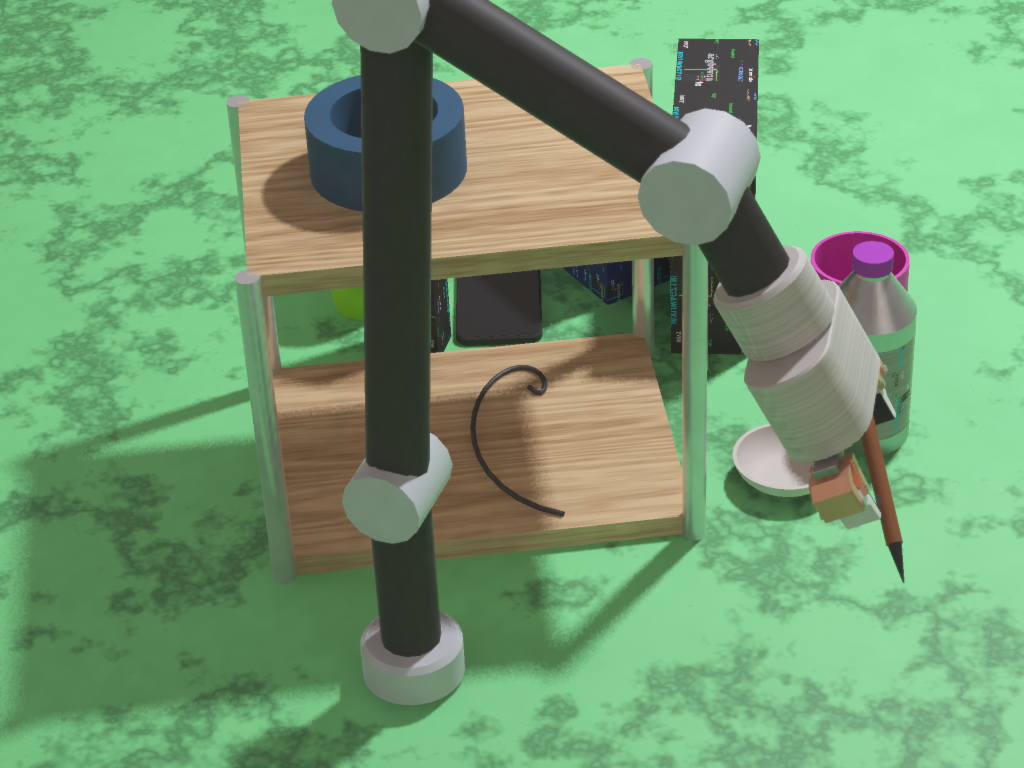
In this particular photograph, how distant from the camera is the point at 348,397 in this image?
195.3cm

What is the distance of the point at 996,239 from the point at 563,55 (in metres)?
0.848

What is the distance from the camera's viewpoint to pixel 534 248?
166.5 centimetres

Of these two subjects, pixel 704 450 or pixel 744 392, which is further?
pixel 744 392

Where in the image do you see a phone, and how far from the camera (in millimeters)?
(499,308), 2059 millimeters

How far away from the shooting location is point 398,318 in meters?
1.511

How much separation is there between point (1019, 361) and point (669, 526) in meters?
0.354

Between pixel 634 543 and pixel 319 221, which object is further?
pixel 634 543

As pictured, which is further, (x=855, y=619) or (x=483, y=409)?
(x=483, y=409)

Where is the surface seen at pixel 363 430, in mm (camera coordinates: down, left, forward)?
(36, 115, 1918)

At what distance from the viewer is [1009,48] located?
2.391 metres

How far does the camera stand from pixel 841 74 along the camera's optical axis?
7.755 feet

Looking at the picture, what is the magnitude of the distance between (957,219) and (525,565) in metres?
0.582

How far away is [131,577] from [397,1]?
2.011 ft

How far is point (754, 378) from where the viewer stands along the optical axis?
4.619ft

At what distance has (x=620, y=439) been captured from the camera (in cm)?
189.6

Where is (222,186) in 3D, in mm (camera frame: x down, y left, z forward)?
(-179, 263, 2246)

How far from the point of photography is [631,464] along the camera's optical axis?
1.870 meters
